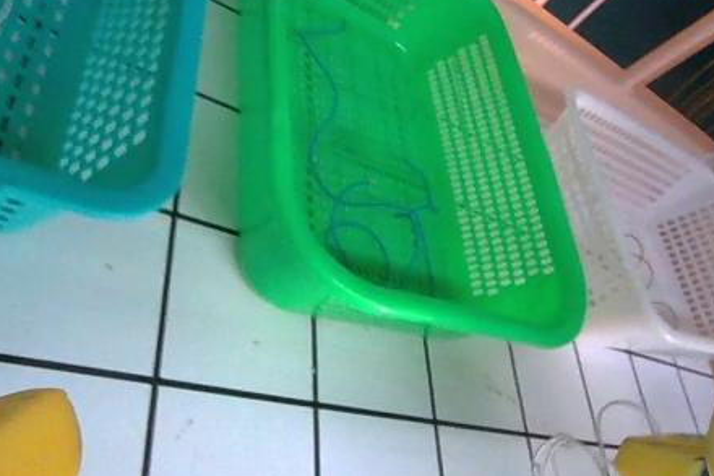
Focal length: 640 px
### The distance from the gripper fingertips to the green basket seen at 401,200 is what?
43.1 centimeters.

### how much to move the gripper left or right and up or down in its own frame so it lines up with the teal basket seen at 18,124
To line the gripper up with the teal basket seen at 18,124 in its own frame, it should move 19.5 centimeters to the left and 4.7 centimeters down.

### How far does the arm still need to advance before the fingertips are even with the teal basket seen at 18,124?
Roughly 24.8 centimeters.

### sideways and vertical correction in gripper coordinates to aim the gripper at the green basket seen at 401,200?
Go 1.2 centimeters to the right and 16.9 centimeters down.

